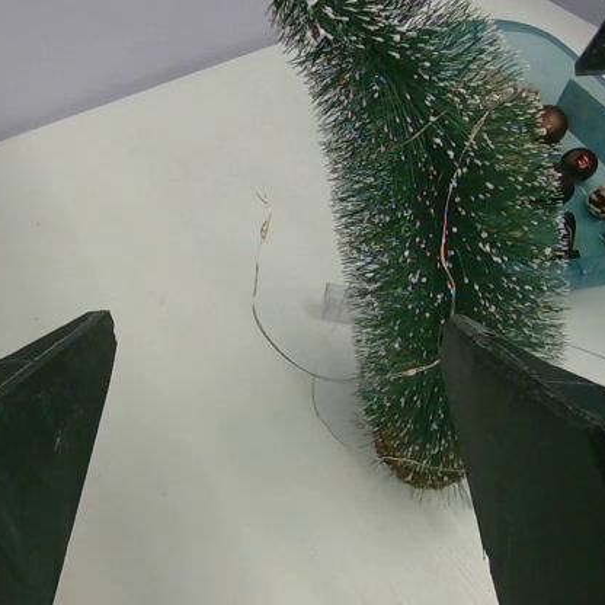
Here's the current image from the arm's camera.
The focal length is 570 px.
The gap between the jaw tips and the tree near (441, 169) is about 9.8 centimeters.
